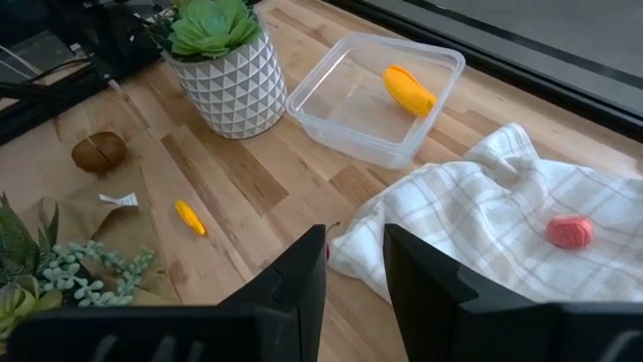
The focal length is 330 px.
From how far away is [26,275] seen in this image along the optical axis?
0.289 m

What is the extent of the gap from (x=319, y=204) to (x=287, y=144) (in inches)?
4.24

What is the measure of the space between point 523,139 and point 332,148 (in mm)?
221

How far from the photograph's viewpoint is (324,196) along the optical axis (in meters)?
0.384

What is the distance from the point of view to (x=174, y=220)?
39.7cm

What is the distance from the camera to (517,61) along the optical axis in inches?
17.12

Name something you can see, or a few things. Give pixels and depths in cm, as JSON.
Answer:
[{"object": "cloth", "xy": [502, 217], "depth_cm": 30.2}, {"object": "tupperware", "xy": [374, 96], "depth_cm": 46.3}]

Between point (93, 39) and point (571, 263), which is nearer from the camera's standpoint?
point (571, 263)

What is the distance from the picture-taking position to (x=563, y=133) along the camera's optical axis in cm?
37.8

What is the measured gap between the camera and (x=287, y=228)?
36.8 centimetres

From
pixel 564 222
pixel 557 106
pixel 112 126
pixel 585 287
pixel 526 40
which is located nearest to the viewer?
pixel 585 287

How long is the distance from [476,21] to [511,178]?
6.663 feet

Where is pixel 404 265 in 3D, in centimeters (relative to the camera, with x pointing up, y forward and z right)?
(-2.1, 8.3, 1.9)

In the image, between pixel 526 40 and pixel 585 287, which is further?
pixel 526 40

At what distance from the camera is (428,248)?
0.084 meters

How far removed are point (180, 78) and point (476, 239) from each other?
37.0cm

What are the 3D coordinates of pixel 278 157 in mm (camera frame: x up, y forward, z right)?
(32, 430, -64)

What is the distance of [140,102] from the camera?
550 mm
